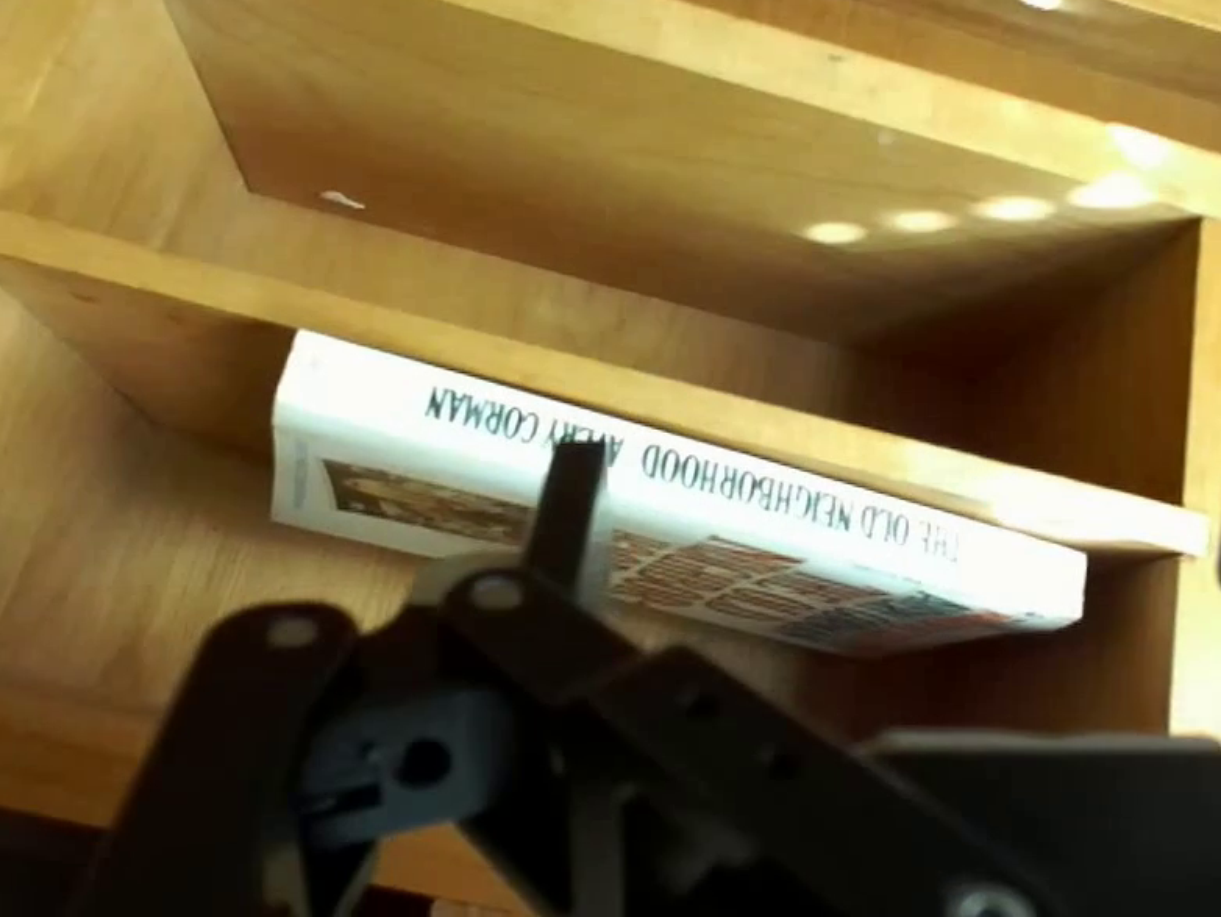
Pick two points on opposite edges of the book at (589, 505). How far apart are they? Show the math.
Real size ≈ 17.6 cm
Opposite edges: (274, 421), (1050, 628)
Size in the image = √((1050 - 274)² + (628 - 421)²) = 803 px
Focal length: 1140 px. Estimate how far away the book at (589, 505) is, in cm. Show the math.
Distance = focal length × real size / size in the image = 1140 × 17.6 / 803 = 25.0 cm
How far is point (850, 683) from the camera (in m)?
0.364
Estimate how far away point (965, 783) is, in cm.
9.1
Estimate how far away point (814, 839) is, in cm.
7.5
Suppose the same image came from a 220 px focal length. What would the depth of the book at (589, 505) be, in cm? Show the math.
Distance = focal length × real size / size in the image = 220 × 17.6 / 803 = 4.8 cm
